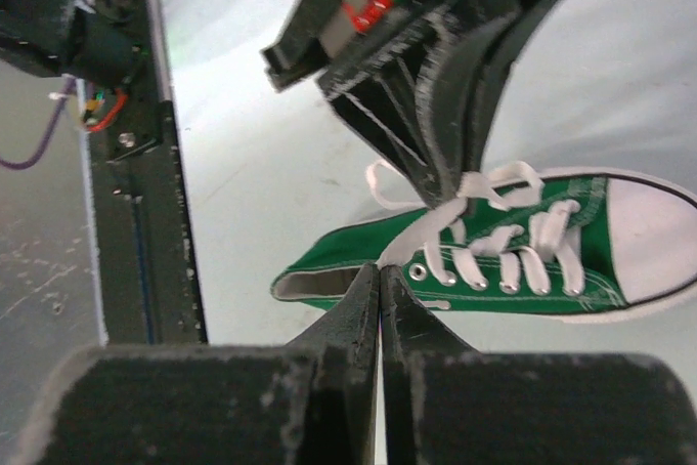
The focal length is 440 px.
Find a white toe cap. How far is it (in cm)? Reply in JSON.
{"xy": [662, 235], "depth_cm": 23.3}
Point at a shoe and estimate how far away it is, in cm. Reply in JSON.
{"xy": [586, 245], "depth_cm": 24.5}
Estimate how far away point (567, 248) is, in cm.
24.3
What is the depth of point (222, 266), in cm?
39.6
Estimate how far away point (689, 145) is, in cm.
26.7
